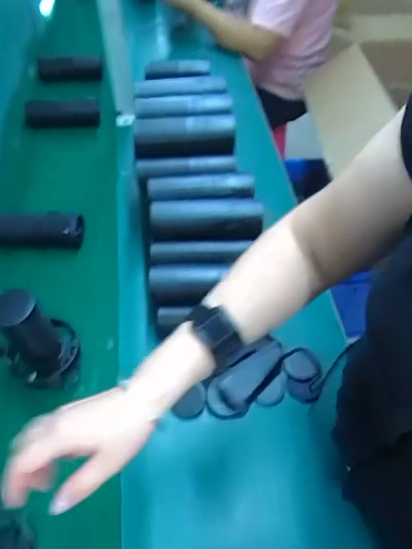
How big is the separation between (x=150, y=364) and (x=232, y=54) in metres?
1.205

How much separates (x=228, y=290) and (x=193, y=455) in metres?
0.335

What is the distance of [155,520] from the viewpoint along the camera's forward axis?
0.603m

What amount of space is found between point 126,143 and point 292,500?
852 millimetres

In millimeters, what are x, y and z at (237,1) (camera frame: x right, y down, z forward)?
(120, -1029, 1637)

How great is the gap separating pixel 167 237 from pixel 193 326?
287 mm

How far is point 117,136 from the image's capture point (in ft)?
3.458

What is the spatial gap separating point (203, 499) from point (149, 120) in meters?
0.571

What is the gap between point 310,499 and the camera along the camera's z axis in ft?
2.003

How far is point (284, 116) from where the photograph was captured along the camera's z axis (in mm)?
1574

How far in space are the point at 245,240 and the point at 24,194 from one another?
31.56 inches

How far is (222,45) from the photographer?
53.79 inches

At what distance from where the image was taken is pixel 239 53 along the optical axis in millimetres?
1337

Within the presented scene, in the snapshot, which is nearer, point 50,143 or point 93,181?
point 50,143

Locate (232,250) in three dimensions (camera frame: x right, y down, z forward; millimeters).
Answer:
(39, -36, 654)

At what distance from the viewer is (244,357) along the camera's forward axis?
0.384 m

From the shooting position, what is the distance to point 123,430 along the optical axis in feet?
1.162

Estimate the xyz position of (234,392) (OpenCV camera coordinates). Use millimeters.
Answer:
(24, 100, 367)

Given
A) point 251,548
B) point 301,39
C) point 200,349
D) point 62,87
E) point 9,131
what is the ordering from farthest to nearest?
point 301,39, point 62,87, point 9,131, point 251,548, point 200,349

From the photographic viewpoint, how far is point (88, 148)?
3.533 feet

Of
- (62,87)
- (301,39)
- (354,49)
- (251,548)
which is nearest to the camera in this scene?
(251,548)

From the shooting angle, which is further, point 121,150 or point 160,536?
point 121,150

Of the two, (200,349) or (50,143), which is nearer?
(200,349)
